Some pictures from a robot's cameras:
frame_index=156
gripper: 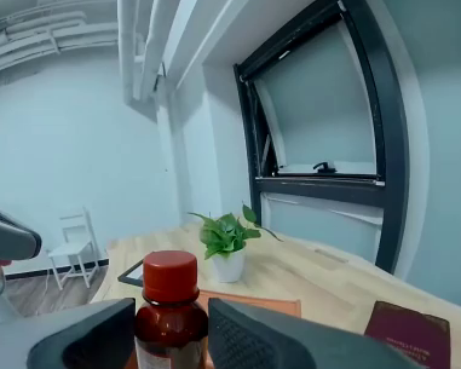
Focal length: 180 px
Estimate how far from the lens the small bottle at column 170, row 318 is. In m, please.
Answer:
0.07
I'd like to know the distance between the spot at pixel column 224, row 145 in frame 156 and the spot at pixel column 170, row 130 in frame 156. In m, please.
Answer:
0.74
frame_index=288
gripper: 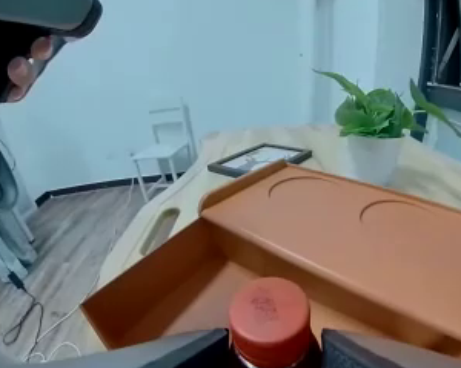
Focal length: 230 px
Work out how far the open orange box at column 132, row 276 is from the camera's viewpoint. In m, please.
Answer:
0.18
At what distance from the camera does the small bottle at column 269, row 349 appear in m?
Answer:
0.07
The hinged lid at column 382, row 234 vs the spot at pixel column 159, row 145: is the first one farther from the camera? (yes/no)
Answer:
No.
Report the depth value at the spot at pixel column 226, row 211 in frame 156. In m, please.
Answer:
1.34
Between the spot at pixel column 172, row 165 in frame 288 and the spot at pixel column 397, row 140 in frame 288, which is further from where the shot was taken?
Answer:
spot at pixel column 172, row 165 in frame 288
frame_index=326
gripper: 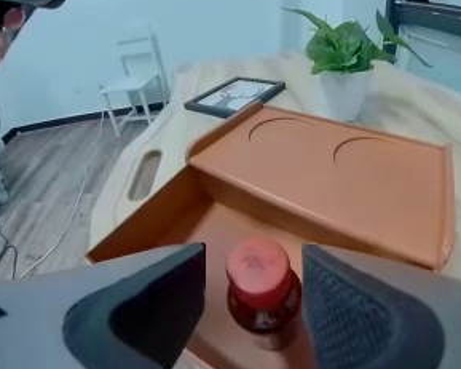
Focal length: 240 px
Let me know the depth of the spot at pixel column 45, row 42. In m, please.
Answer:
1.77
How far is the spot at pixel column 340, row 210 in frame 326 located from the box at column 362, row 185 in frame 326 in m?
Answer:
0.03
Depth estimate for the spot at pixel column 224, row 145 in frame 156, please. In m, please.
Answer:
1.31
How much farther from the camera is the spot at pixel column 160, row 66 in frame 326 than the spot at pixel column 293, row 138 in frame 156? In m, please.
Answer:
0.69
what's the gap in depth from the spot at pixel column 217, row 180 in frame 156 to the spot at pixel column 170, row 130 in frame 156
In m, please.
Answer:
0.43
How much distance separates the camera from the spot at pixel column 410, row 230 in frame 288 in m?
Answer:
0.15
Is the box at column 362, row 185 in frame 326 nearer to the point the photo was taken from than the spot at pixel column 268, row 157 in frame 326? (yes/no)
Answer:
Yes.
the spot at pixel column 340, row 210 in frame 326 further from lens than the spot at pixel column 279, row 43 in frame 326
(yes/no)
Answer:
No.
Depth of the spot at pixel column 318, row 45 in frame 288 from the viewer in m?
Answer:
1.49
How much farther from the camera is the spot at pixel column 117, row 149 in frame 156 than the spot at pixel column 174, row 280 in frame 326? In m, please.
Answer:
1.78
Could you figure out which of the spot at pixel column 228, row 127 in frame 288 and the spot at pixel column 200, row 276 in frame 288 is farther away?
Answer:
spot at pixel column 228, row 127 in frame 288
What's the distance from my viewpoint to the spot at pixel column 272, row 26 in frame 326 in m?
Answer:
1.52
